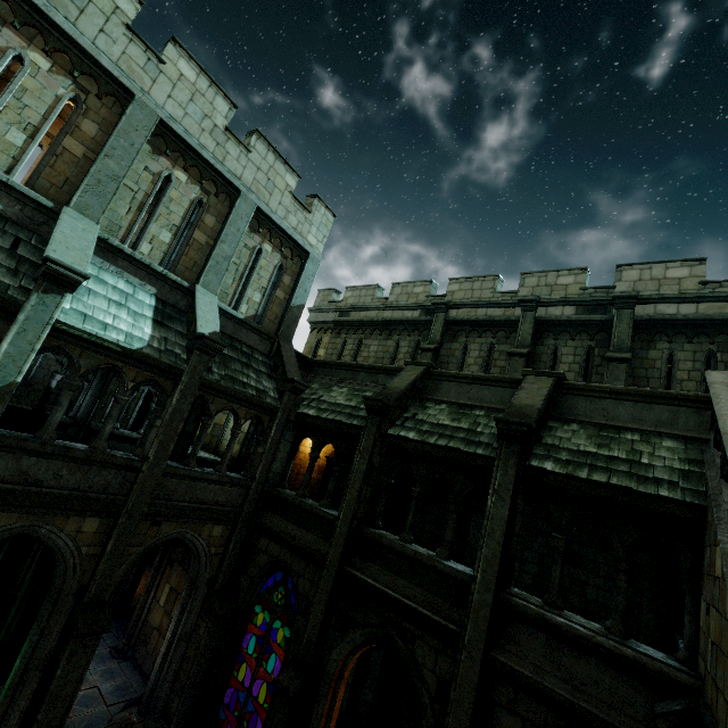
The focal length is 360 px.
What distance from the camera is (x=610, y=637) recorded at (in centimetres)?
584

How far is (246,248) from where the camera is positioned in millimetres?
11781

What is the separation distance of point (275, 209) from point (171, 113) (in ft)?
12.2

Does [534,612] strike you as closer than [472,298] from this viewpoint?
Yes

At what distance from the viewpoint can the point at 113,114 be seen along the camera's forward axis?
8.75 metres

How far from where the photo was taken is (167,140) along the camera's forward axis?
31.7 ft

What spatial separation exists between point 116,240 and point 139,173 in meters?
1.87

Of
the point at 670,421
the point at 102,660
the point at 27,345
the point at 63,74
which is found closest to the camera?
the point at 27,345

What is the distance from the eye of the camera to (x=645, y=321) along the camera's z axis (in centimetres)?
1108

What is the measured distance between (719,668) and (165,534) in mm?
10383

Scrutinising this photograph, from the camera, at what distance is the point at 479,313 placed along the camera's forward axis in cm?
1437

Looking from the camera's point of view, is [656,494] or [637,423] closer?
[656,494]

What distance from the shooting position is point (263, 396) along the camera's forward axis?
11000 millimetres

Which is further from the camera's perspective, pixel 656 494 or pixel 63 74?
pixel 63 74

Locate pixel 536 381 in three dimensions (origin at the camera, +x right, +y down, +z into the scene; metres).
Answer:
(4.18, 0.43, 8.82)

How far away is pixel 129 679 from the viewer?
10.4 meters

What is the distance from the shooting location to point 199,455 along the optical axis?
16594 millimetres

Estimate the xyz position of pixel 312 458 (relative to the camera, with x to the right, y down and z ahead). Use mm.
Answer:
(-1557, 2858, 10953)

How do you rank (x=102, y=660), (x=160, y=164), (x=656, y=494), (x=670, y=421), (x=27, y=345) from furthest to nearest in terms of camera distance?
1. (x=102, y=660)
2. (x=160, y=164)
3. (x=670, y=421)
4. (x=27, y=345)
5. (x=656, y=494)

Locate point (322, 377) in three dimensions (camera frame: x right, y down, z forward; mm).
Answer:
(-1539, 485, 13492)

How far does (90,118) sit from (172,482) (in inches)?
347

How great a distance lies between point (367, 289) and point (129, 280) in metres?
11.3

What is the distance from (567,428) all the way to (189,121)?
1244 centimetres
